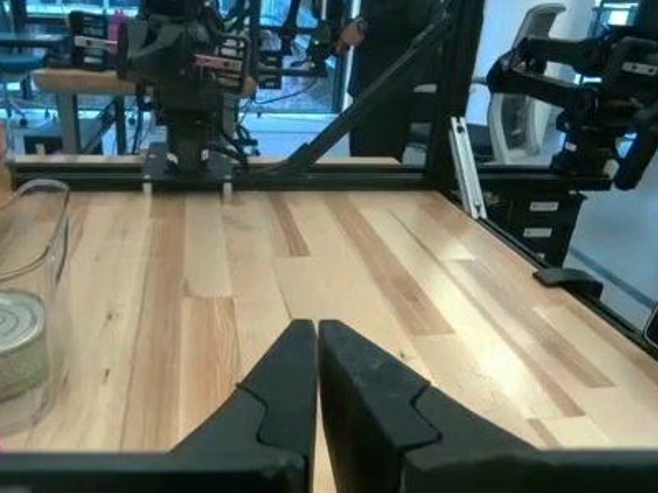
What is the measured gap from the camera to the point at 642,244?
287.8cm

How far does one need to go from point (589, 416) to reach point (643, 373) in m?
0.08

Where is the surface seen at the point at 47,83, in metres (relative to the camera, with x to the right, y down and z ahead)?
(-0.968, -0.561, 1.734)

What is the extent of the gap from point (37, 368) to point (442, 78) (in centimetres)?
61.9

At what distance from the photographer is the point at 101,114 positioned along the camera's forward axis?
2550mm

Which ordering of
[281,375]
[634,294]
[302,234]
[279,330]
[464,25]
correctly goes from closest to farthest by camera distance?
[281,375] < [279,330] < [302,234] < [464,25] < [634,294]

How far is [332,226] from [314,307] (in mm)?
191

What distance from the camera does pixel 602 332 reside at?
0.47 meters

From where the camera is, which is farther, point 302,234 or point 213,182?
point 213,182

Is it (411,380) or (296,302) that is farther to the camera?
(296,302)

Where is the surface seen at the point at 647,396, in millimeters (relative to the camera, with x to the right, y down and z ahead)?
(220, 105, 394)

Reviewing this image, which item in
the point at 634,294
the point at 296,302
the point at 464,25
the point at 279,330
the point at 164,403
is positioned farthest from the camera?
the point at 634,294

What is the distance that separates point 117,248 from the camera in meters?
0.53

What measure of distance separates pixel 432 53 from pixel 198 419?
58.1cm

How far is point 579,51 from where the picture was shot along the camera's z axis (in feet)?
2.50

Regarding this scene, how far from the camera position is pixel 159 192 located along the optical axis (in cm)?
69.8

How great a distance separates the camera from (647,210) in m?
3.39

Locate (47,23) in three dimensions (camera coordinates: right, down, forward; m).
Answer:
(-2.250, -1.779, 4.025)

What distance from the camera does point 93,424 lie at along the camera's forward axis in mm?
308

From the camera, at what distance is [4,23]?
393.3cm

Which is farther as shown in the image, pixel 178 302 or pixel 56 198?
pixel 56 198

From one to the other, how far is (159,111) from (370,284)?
1.197 ft

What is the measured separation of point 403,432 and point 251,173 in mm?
690
